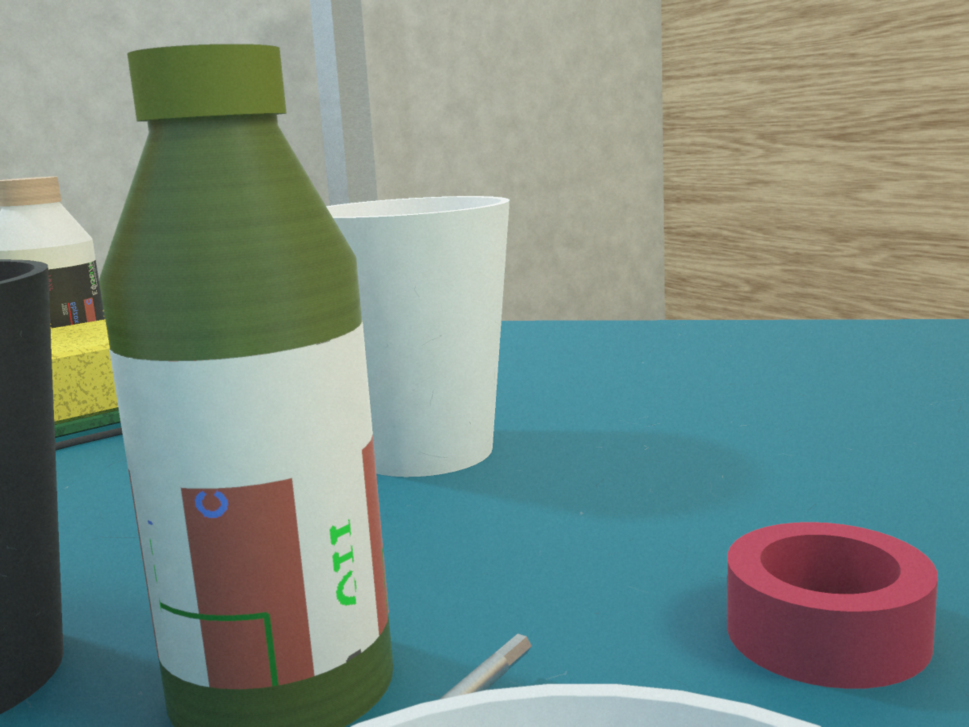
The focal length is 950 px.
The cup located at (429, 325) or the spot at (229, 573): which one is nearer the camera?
The spot at (229, 573)

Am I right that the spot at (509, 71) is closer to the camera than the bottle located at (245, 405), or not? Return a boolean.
False

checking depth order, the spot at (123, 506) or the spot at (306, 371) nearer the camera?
The spot at (306, 371)

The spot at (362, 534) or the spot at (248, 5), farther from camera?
The spot at (248, 5)

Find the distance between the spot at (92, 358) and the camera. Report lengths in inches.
17.1 in

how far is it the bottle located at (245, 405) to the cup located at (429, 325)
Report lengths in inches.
6.1 in

